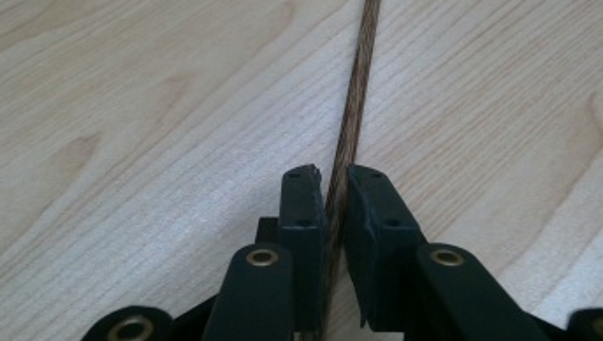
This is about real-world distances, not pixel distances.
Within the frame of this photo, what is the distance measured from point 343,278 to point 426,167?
48mm

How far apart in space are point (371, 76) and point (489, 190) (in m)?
0.052

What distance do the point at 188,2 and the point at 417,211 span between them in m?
0.110

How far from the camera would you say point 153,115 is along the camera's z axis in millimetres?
124

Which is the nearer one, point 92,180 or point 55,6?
point 92,180

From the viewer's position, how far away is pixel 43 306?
0.102 metres

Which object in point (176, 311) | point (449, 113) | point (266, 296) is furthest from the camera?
point (449, 113)

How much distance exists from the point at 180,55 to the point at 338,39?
56 mm

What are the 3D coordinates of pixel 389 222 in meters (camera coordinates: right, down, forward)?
(0.018, 0.010, 0.077)

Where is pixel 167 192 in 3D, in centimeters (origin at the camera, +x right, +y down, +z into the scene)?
(-4.1, 0.7, 11.5)

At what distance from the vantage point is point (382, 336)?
10.1cm

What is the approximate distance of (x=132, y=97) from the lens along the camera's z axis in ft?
0.415

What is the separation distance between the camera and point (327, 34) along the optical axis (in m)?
0.137

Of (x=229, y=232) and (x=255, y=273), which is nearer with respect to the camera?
(x=255, y=273)

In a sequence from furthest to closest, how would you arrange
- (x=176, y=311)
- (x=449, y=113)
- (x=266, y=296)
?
(x=449, y=113) → (x=176, y=311) → (x=266, y=296)

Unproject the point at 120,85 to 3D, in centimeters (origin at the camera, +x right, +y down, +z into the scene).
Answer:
(-6.1, -2.9, 12.8)

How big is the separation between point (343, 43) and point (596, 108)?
0.086 metres

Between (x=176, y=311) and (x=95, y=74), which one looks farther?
(x=95, y=74)

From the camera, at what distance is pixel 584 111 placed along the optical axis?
12.6cm

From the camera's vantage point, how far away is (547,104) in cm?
12.7

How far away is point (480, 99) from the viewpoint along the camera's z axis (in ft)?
0.419

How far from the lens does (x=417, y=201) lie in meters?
0.115

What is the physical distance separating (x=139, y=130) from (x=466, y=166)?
104 mm
